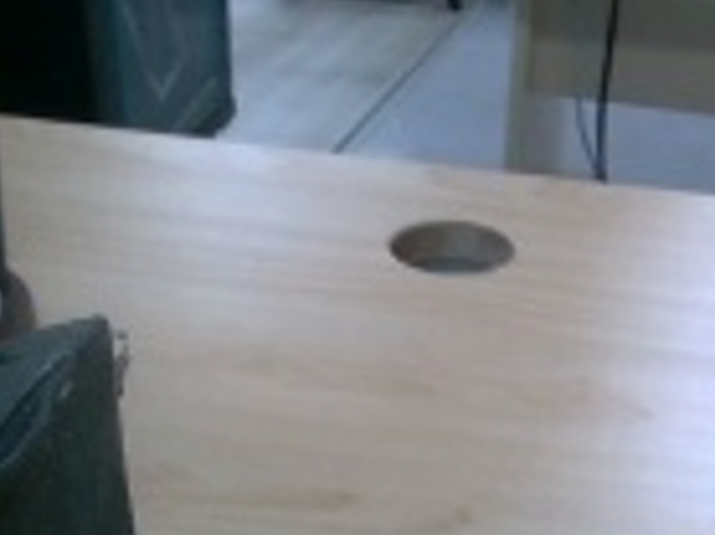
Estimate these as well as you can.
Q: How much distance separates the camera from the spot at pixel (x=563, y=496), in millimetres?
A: 303 millimetres.
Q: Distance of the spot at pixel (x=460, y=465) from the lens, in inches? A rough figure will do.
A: 12 inches.
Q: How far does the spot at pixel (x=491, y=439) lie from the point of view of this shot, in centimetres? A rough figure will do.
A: 33 centimetres.
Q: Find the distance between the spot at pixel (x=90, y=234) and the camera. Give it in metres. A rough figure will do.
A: 0.45 metres.
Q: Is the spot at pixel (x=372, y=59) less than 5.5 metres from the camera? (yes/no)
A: Yes.
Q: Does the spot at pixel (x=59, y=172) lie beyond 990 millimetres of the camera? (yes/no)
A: No.
